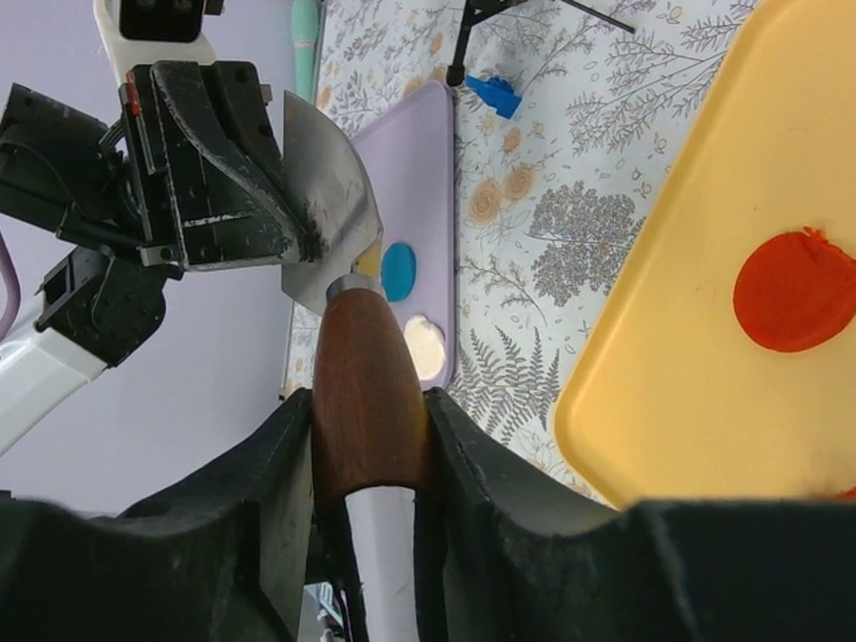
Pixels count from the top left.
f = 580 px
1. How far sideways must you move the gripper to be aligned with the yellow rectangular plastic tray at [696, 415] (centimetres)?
right by 19 cm
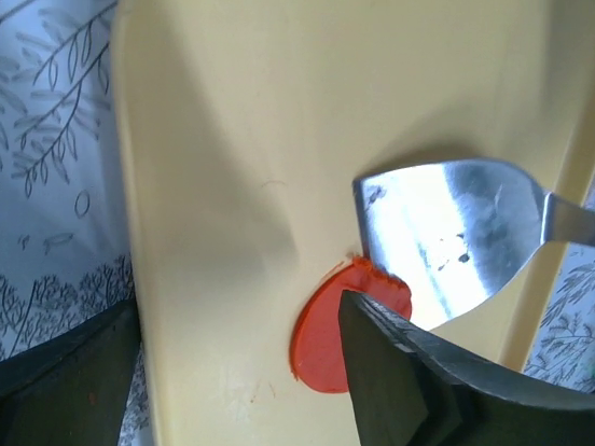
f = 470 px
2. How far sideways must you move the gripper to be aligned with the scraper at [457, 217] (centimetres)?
right by 9 cm
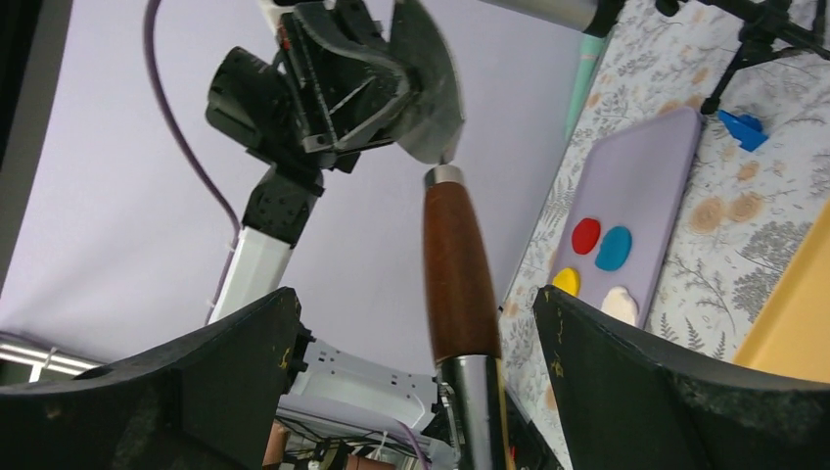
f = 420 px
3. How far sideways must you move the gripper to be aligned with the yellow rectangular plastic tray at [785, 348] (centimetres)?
right by 28 cm
